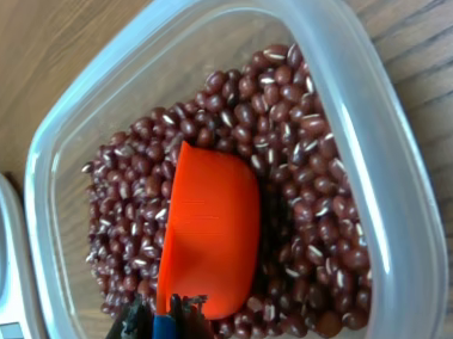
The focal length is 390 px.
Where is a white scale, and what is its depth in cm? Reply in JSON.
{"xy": [12, 332], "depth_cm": 36.3}
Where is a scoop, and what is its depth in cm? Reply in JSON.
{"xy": [214, 220], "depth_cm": 12.2}
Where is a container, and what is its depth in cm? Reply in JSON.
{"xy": [230, 11], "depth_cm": 10.2}
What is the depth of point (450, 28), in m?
0.119
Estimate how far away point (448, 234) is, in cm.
12.1
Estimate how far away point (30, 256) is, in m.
0.362
